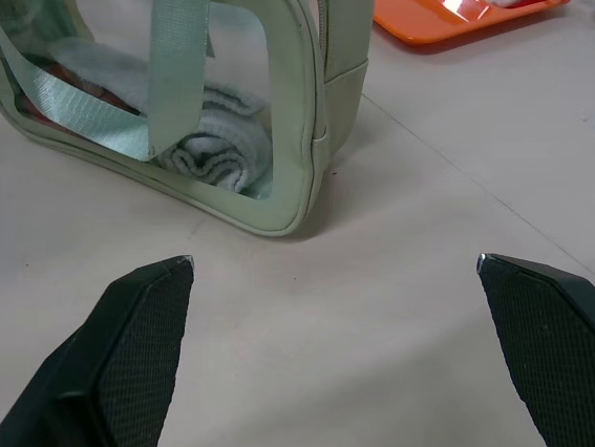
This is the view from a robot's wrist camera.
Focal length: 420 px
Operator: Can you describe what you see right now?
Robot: A pale green bag with clear panels and a rolled towel inside stands on a whitish surface, with part of an orange tray behind it and two dark gripper fingers in the foreground.
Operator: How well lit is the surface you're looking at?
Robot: Fairly evenly lit, with soft shadows
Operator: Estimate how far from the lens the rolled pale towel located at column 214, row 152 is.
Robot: about 23.4 centimetres
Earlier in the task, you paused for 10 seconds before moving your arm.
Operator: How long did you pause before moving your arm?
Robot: 10 seconds
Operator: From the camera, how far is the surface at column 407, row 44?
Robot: about 39.9 centimetres
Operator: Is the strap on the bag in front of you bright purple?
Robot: No, the strap is a pale green.
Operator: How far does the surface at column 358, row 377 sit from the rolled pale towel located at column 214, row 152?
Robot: about 14.1 centimetres
